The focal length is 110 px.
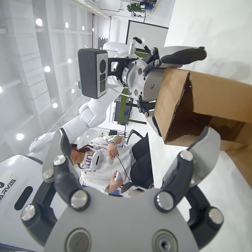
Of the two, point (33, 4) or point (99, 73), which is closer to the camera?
point (99, 73)

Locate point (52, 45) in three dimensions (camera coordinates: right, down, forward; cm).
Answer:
(-278.4, -304.2, 400.0)

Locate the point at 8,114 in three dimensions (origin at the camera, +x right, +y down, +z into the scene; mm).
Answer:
(-3858, -376, 3535)

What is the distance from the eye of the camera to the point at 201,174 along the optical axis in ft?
0.234

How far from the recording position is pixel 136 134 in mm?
1127

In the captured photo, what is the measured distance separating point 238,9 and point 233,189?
0.233 metres

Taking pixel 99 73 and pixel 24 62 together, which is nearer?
pixel 99 73

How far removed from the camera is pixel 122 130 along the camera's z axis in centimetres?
561.4

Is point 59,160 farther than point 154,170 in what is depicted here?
No

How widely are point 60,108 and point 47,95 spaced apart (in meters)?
0.845

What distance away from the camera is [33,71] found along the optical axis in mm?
3877

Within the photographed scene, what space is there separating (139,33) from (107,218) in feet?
4.967

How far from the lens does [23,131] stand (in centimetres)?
397.6

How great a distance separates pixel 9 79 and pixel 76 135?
471.3cm

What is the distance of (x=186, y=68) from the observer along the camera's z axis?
251mm

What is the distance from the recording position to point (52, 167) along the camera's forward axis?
0.080 meters

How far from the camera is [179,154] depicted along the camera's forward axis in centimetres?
7.7
